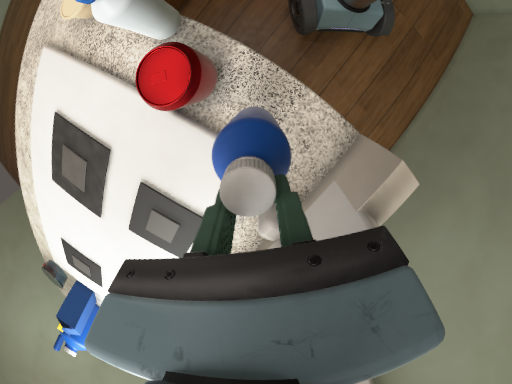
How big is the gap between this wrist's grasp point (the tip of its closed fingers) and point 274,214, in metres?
0.261

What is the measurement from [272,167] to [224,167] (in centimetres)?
3.7

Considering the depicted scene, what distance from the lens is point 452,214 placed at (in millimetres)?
640

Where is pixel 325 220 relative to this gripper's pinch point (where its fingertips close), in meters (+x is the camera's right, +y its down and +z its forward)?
(0.125, 0.052, 0.179)

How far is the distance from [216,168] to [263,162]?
0.185 ft

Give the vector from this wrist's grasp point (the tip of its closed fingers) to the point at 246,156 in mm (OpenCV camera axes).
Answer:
(-5, -21, -31)

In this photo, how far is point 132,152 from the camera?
360 millimetres

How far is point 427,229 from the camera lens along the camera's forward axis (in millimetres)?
756

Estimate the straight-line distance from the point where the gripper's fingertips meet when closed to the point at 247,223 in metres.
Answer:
0.334

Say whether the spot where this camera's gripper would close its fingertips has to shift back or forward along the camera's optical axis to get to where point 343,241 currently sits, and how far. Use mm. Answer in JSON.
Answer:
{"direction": "back", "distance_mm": 92}

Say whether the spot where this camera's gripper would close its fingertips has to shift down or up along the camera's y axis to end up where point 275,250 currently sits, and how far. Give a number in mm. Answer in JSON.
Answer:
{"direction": "down", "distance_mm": 21}

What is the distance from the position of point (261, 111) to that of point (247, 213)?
0.148 metres

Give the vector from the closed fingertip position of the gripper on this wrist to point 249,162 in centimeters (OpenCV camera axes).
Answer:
(-0.3, -1.6, -4.1)

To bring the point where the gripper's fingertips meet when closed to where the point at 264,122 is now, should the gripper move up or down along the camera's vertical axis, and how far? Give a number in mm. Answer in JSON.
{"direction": "up", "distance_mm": 55}

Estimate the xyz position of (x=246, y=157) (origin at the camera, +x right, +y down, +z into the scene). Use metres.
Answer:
(-0.006, -0.021, 0.121)

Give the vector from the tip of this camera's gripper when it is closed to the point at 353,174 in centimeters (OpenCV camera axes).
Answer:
(17.6, -3.0, 16.9)

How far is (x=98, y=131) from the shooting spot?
1.087 feet

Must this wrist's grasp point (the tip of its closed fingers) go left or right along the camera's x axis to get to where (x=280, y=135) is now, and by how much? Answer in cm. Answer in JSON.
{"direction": "right", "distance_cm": 2.1}

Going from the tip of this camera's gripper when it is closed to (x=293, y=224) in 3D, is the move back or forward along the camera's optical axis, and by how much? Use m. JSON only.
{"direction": "back", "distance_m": 0.060}

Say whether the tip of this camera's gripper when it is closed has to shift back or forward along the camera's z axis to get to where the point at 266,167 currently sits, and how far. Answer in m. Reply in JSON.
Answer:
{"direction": "back", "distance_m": 0.035}
